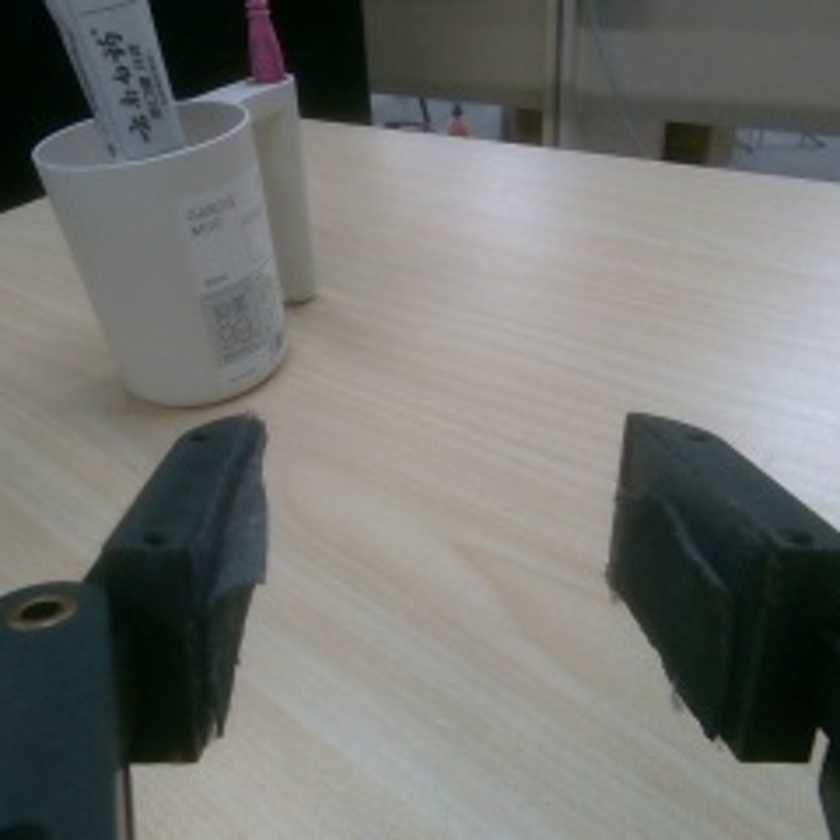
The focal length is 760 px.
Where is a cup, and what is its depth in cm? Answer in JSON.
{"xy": [162, 218], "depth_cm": 24.5}
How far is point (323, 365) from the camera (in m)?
0.309
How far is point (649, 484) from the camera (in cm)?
9.2
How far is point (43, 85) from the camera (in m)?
0.833
